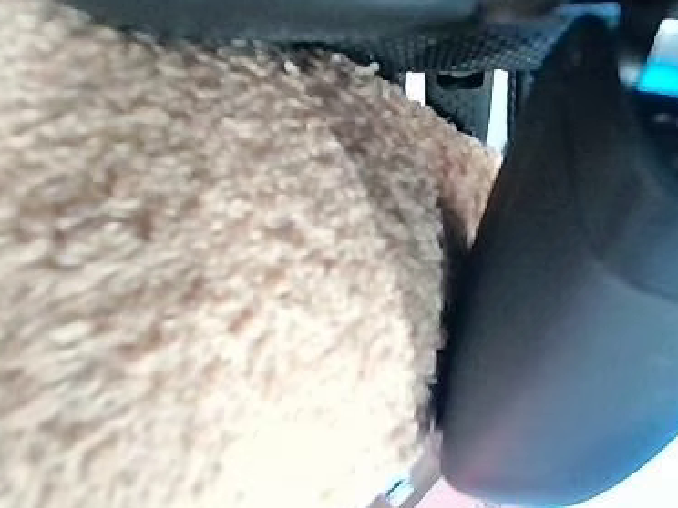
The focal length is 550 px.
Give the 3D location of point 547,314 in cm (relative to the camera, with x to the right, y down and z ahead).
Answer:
(2.4, 0.7, 6.1)

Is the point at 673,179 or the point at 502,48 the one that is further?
the point at 502,48

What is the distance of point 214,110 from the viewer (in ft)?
0.25

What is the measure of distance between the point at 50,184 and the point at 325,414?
43mm

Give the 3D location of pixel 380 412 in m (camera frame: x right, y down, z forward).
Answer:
(0.006, 0.021, 0.076)

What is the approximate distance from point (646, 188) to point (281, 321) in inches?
1.77

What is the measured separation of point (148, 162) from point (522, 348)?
5.1 cm

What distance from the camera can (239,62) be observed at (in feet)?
0.25

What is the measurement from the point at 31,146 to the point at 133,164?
0.01 m

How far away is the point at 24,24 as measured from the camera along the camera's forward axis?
2.64 inches

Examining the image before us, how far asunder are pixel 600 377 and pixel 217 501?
0.05 metres

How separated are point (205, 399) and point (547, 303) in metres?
0.04

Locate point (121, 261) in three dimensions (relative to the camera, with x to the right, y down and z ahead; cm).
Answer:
(-2.4, 0.1, 6.6)

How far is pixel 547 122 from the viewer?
5.9 cm

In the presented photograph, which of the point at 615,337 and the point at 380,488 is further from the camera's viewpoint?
the point at 380,488

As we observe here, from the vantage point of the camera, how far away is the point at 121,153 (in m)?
0.07

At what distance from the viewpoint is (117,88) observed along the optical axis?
0.07 metres

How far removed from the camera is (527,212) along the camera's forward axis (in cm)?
6.3

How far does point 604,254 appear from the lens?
0.05m

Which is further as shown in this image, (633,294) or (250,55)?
(250,55)

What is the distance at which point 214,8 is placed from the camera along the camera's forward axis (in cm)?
6.6
